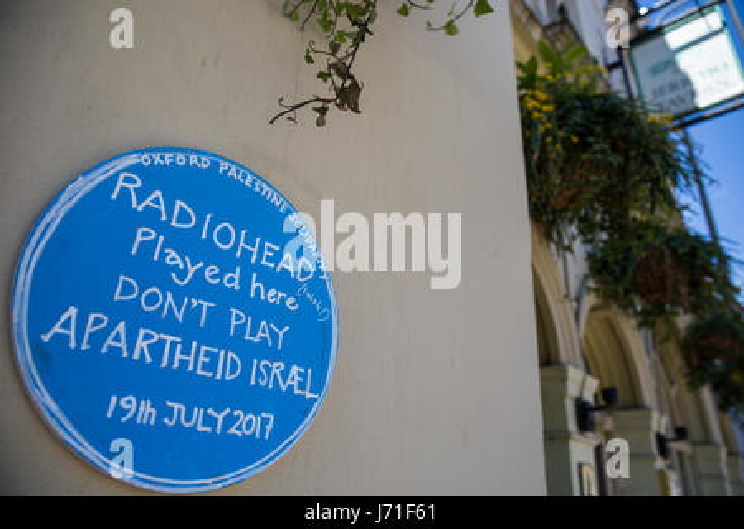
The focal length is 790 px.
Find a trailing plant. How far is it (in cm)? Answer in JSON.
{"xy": [592, 152], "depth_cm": 248.1}
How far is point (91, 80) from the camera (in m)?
1.421
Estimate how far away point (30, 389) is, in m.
1.279
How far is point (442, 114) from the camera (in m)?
1.915
